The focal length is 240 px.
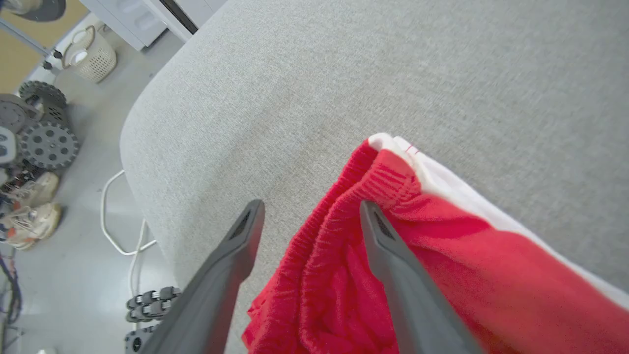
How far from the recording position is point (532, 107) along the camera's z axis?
14.5 centimetres

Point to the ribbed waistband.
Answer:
(314,230)

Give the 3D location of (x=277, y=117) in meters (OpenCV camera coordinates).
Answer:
(-0.029, -0.050, 0.202)

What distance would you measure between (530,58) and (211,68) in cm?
28.5

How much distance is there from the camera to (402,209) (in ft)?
0.387

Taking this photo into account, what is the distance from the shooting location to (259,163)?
0.193m

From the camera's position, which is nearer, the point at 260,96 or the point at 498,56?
the point at 498,56

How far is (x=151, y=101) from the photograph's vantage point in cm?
28.8

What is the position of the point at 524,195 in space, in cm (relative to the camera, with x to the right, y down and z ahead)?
(11.5, 1.0, 12.8)

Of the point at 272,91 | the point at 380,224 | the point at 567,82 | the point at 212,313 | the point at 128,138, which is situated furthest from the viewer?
the point at 128,138

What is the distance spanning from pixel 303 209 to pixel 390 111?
9.2 cm

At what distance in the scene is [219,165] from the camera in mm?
209

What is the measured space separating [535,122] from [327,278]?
155 mm

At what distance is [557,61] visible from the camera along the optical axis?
15.4 centimetres

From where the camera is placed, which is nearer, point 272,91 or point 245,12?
point 272,91

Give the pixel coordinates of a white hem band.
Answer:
(457, 191)

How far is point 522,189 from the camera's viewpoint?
0.424 feet

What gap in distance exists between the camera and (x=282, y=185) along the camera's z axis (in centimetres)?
18.0
